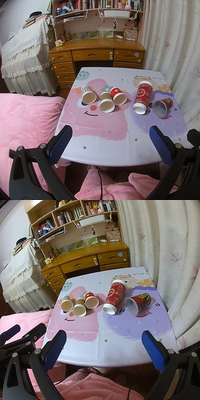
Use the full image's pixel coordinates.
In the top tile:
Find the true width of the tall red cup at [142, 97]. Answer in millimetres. Approximately 70 millimetres.
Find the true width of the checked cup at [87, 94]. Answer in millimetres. Approximately 70 millimetres.
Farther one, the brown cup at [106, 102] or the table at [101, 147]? The brown cup.
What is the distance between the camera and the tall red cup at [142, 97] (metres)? Approximately 0.446 metres.
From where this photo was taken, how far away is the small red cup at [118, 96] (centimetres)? Approximately 46.3 centimetres.
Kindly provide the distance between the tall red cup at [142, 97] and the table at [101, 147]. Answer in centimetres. Approximately 29.8 centimetres.
